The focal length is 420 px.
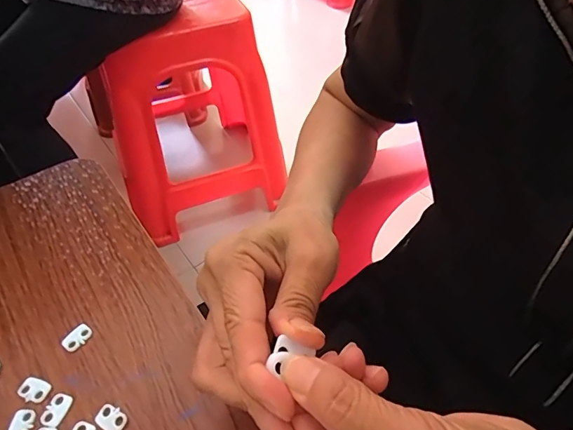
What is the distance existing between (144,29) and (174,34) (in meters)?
0.056

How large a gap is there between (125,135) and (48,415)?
0.699 m

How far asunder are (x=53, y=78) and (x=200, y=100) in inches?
21.52

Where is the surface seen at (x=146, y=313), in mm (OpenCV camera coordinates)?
(-100, 71, 303)

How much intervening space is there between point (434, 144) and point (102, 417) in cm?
25.7

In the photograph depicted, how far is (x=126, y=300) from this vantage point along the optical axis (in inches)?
12.22

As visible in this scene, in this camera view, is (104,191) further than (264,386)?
Yes

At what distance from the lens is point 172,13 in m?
0.743

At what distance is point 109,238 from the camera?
0.351m

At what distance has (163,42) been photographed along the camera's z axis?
75.6cm

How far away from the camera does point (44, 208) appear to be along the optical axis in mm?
380

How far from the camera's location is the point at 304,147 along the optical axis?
368 millimetres

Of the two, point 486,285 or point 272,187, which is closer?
point 486,285

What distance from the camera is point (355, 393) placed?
16.2 centimetres

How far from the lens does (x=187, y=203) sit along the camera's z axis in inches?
37.64

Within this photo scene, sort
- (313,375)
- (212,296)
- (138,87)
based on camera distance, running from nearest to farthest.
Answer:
(313,375)
(212,296)
(138,87)

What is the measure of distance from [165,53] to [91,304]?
577mm

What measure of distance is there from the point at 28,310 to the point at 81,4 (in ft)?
1.727

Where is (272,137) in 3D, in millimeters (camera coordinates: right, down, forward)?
(-32, -176, 966)

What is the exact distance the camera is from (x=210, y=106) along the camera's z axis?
4.158 ft

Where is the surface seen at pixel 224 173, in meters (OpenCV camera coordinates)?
(-0.140, -0.094, 0.959)

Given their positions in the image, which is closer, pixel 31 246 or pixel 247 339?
pixel 247 339

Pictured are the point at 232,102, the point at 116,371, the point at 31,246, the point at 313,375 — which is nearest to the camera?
the point at 313,375
